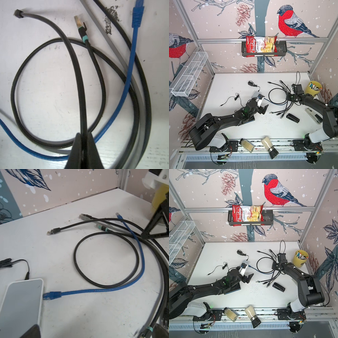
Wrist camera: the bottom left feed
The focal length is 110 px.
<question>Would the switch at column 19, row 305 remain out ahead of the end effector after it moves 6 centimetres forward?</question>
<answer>yes</answer>
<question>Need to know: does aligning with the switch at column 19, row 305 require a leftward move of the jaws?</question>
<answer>yes</answer>
